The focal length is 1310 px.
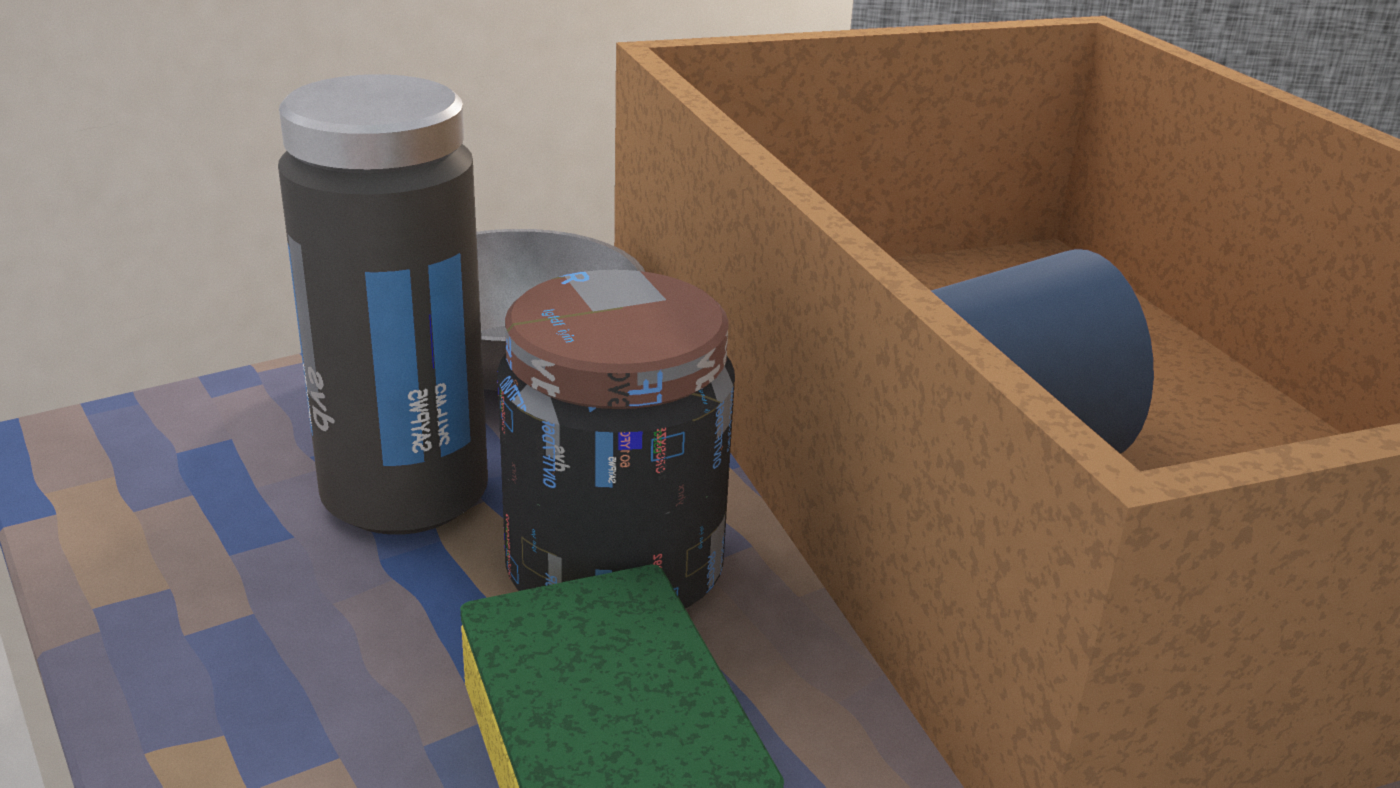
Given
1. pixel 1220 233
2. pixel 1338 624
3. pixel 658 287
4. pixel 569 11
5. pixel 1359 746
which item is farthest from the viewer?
pixel 569 11

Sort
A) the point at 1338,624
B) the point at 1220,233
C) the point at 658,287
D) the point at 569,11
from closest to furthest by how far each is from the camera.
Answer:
1. the point at 1338,624
2. the point at 658,287
3. the point at 1220,233
4. the point at 569,11

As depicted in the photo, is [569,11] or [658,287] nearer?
[658,287]

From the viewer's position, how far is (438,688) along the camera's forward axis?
395 mm

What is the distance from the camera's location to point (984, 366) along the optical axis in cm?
33.3

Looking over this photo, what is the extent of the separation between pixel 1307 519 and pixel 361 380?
0.918ft

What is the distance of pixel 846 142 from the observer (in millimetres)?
640

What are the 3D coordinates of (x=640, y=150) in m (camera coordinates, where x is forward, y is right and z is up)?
(0.575, -0.026, 0.107)

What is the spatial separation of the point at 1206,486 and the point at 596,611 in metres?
0.174

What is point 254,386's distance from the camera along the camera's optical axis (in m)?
0.547

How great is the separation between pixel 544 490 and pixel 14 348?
61.5cm

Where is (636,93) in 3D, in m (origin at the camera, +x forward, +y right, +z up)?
(0.569, -0.028, 0.131)

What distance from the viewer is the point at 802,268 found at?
426 mm

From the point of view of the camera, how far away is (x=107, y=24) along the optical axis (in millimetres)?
803

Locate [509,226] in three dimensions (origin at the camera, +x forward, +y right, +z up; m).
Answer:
(1.023, -0.149, 0.131)

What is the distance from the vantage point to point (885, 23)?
2784mm

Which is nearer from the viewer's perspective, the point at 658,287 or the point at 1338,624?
the point at 1338,624

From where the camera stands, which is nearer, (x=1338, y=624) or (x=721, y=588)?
(x=1338, y=624)

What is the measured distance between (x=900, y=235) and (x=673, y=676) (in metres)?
0.374

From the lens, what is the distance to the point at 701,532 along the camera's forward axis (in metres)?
0.413

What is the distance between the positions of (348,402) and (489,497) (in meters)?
0.075

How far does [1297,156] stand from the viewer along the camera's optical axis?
0.546m

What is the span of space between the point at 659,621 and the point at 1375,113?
2922 mm
